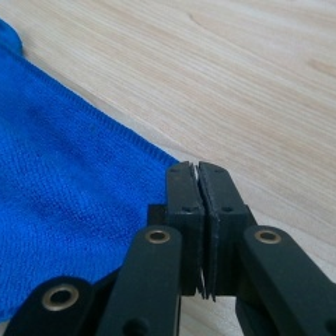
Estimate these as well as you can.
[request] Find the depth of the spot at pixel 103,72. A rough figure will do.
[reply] 20 cm
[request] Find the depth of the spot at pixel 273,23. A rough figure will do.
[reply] 21 cm
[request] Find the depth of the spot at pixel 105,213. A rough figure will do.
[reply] 13 cm
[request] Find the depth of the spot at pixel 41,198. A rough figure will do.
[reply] 14 cm
